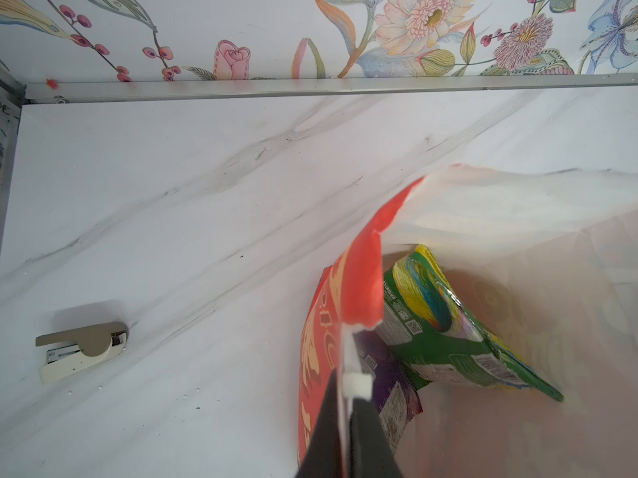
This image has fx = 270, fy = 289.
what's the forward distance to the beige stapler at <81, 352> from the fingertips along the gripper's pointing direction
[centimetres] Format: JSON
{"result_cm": 10.9}

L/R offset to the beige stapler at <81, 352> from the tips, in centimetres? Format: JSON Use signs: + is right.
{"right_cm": -24.2}

